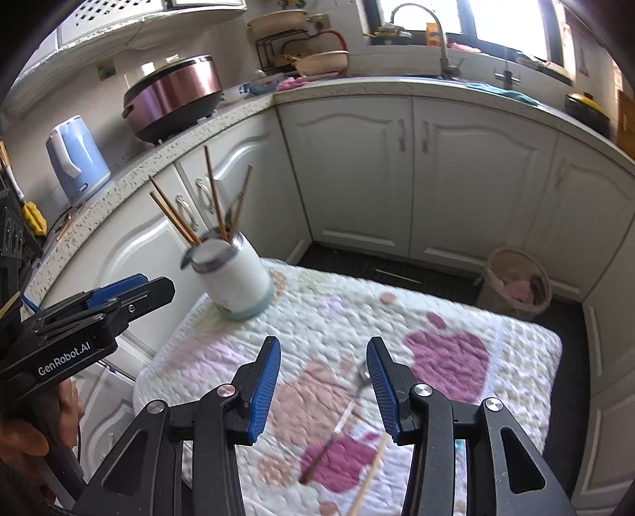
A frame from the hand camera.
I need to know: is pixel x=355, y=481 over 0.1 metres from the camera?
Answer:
yes
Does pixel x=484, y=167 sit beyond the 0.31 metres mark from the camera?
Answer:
yes
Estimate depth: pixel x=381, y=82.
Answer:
0.486 metres
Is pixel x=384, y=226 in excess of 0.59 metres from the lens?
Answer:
yes
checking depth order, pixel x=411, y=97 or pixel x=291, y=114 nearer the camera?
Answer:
pixel x=411, y=97
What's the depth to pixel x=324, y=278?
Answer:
0.404 metres
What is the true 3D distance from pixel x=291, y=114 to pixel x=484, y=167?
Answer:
0.649 metres
